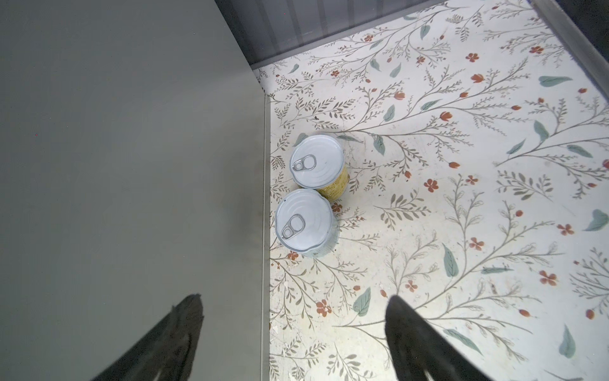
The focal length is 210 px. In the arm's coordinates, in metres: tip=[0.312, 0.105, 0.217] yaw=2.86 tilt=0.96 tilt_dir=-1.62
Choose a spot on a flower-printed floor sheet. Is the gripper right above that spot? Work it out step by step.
Flower-printed floor sheet: at (460, 106)
Where the gripper would land: (342, 300)
Offset right in the picture: about 0.197 m
Offset up in the picture: about 0.235 m
Picture right, in the arm's axes = (cos(yaw), sin(yaw)) = (cos(2.86), sin(2.86)) = (-0.961, 0.278)
Picture up, in the arm's axes = (-sin(yaw), cos(yaw)) = (-0.278, -0.961)
Move = offset right * picture right + offset up * picture up = 0.197 * (-0.961, 0.278) + 0.235 * (-0.278, -0.961) = (-0.255, -0.171) m
Goal = tip + move = (0.312, 0.105) + (-0.255, -0.171) = (0.057, -0.066) m
Distance to move = sqrt((-0.255)^2 + (-0.171)^2) = 0.307 m
Lined up (within 0.02 m)? 0.307 >= 0.02, so no
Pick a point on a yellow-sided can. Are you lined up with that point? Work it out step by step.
Yellow-sided can: at (318, 168)
Where the gripper would land: (342, 300)
Offset right in the picture: about -0.009 m
Offset up in the picture: about 0.146 m
Picture right, in the arm's axes = (cos(yaw), sin(yaw)) = (cos(2.86), sin(2.86)) = (-0.961, 0.278)
Picture up, in the arm's axes = (-sin(yaw), cos(yaw)) = (-0.278, -0.961)
Move = offset right * picture right + offset up * picture up = -0.009 * (-0.961, 0.278) + 0.146 * (-0.278, -0.961) = (-0.032, -0.143) m
Goal = tip + move = (0.312, 0.105) + (-0.032, -0.143) = (0.280, -0.038) m
Distance to move = sqrt((-0.032)^2 + (-0.143)^2) = 0.147 m
Lined up (within 0.02 m)? 0.147 >= 0.02, so no
